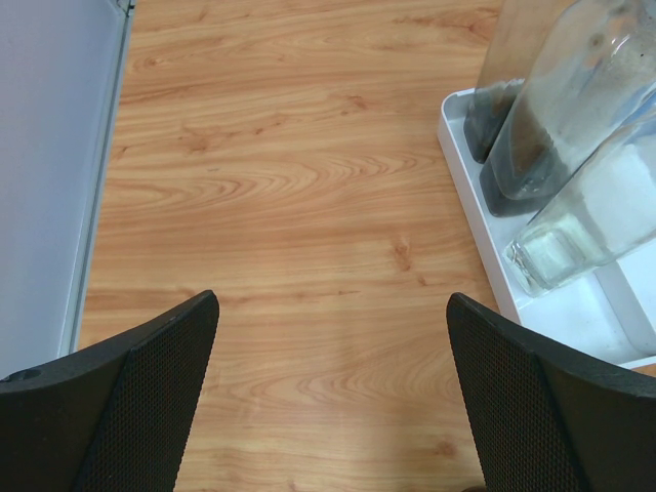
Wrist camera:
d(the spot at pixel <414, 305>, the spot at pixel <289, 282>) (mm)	119
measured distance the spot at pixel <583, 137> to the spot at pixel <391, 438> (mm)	267
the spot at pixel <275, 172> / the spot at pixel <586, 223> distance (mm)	293
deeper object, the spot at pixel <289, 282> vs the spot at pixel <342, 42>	spot at pixel <342, 42>
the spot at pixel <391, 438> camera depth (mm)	332
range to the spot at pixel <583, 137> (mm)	252
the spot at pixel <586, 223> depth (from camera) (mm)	230
